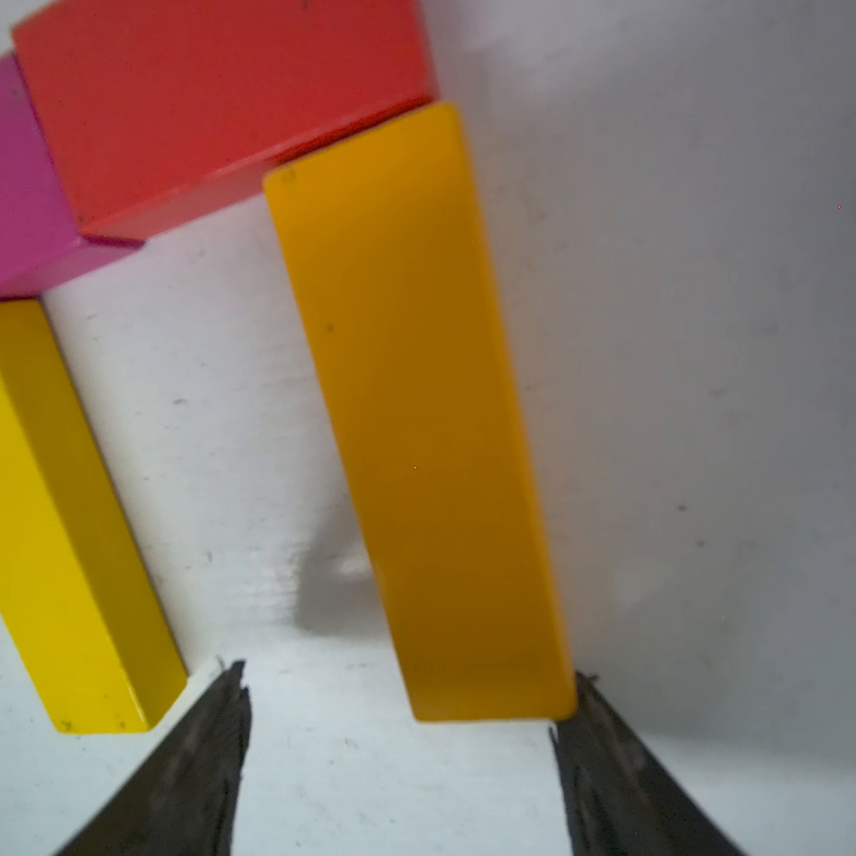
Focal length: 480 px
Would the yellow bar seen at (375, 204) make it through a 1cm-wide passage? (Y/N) N
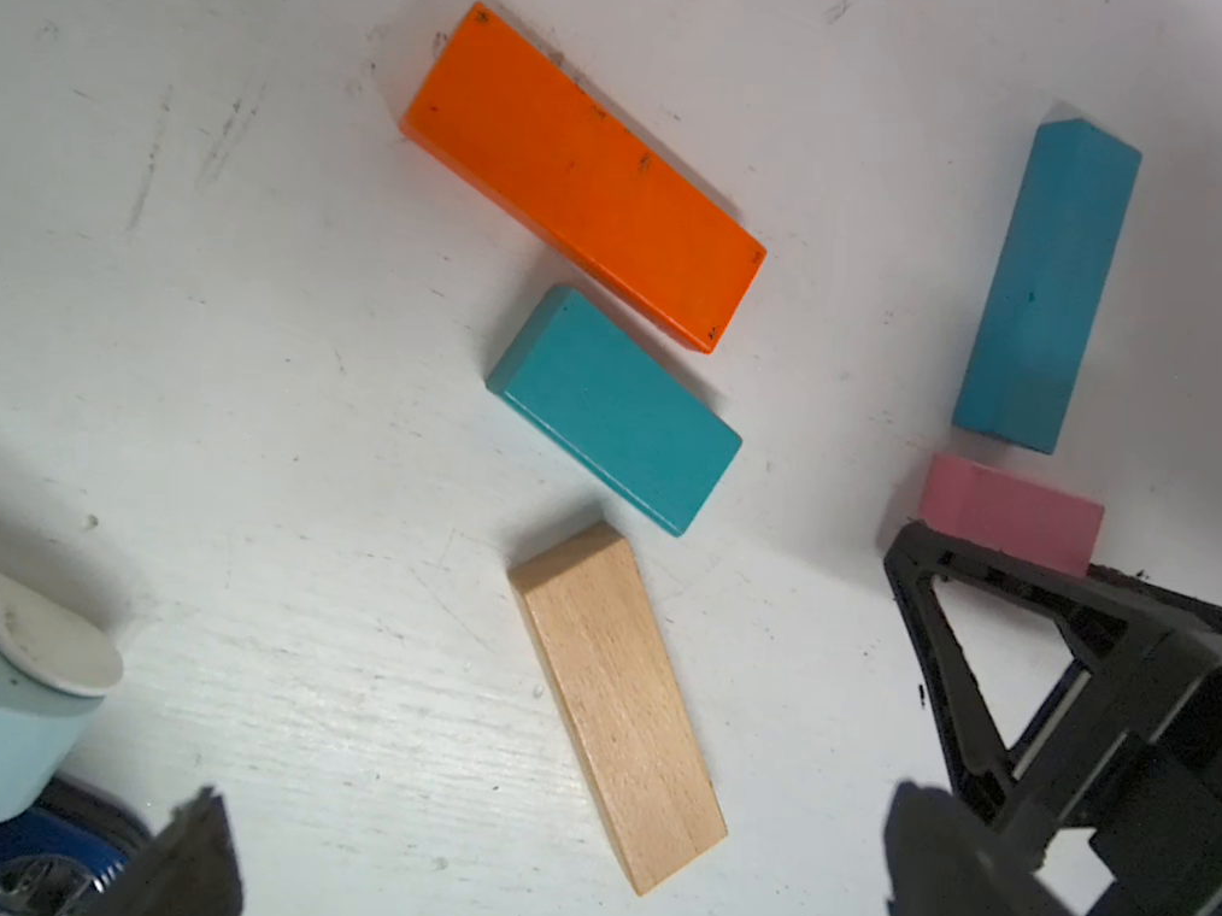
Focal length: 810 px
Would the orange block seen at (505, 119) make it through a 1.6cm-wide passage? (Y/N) N
